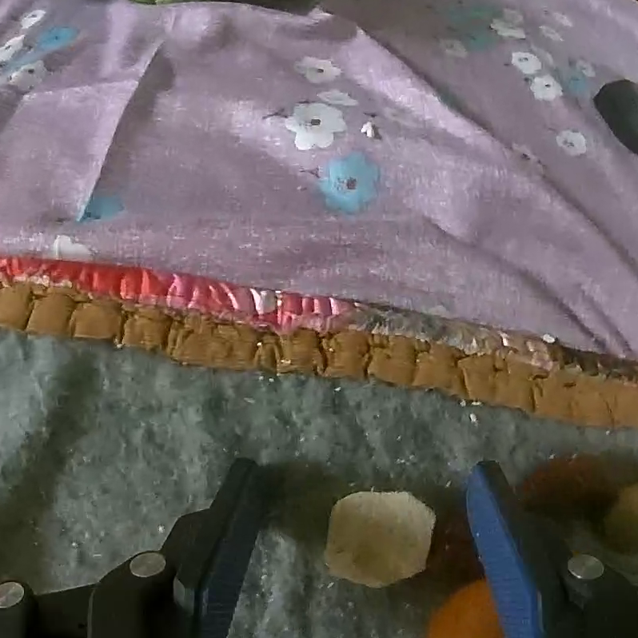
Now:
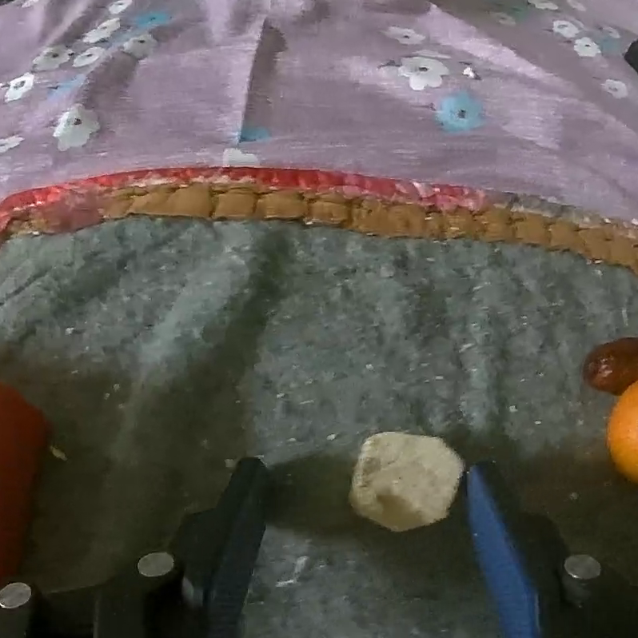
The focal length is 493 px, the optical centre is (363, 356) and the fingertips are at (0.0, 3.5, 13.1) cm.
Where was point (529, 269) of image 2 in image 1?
[377, 416]
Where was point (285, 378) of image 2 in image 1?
[79, 526]
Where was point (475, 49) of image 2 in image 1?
[394, 92]
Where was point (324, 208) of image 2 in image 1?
[138, 327]
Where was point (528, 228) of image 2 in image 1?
[387, 359]
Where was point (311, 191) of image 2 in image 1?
[130, 301]
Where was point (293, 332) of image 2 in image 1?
[90, 476]
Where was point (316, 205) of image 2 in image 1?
[130, 323]
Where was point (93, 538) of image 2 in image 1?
out of view
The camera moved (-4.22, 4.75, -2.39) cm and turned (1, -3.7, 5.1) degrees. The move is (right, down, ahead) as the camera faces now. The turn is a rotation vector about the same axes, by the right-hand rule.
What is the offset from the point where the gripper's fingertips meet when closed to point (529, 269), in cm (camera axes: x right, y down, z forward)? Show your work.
In image 1: (377, 416)
Lens distortion: small
Without the rotation = (377, 416) rotated by (-1, 3.7, -5.1) degrees = (415, 422)
Parallax in y = 422 - 269 = 153 px
Pixels from centre = 422 - 356 = 66 px
Depth = (focal length * move down - pixels from centre * move ahead) / parallax = (493 * 4.75 - 66 * (-2.39)) / 153 = (2341.75 - (-157.74)) / 153 = 2499.49 / 153 = 16.3 cm
Right of the camera ≈ 5.8 cm
Down from the camera ≈ -3.0 cm
Offset = (right, down, depth) - fingertips = (5.8, -3.0, 16.3) - (0.0, 3.5, 13.1) = (5.8, -6.5, 3.2) cm
If I closed now, would that point be between the fingertips? no
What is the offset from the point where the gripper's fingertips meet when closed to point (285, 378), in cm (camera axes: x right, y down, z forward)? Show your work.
In image 1: (79, 526)
Lens distortion: too large to triangulate
Depth by eye ≈ 13.7 cm
Right of the camera = (x - centre x) * depth / focal length = (285 - 363) * 13.7 / 493 = -2.2 cm
Down from the camera = (y - centre y) * depth / focal length = (378 - 356) * 13.7 / 493 = 0.6 cm
Offset = (right, down, depth) - fingertips = (-2.2, 0.6, 13.7) - (0.0, 3.5, 13.1) = (-2.2, -2.9, 0.6) cm
If I closed now, would that point be between the fingertips? no
